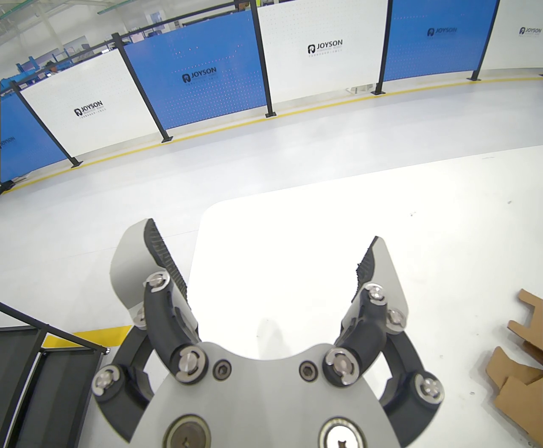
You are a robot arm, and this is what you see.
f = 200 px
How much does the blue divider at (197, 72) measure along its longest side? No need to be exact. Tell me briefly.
Somewhere around 1.4 metres.
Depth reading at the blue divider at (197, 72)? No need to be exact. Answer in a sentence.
It's roughly 2.2 metres from the lens.
